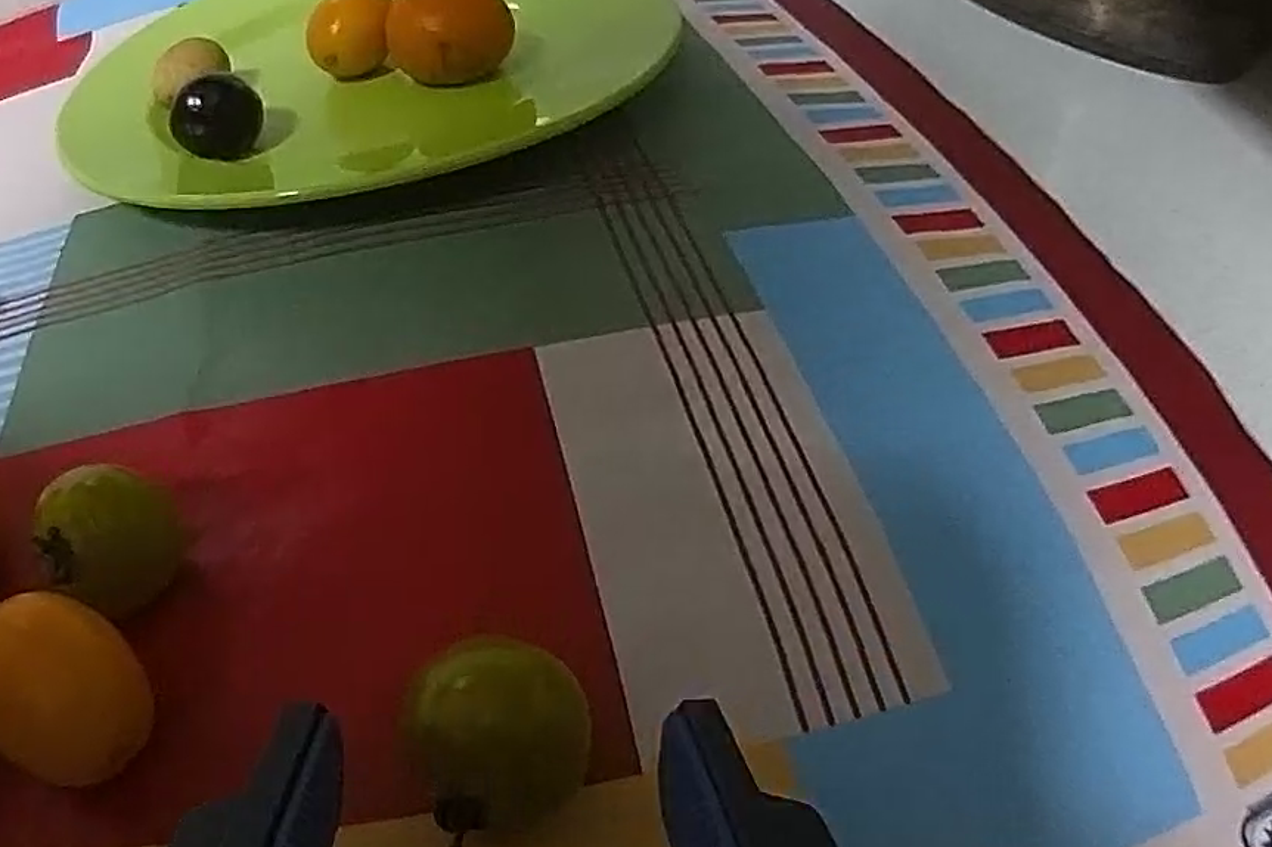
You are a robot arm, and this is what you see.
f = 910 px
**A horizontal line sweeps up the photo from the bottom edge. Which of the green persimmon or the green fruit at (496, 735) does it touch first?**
the green fruit

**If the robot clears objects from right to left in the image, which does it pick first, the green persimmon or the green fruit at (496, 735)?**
the green fruit

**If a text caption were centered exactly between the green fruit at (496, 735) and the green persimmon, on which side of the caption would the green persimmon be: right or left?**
left

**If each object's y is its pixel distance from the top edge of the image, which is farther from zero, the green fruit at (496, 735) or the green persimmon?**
the green fruit

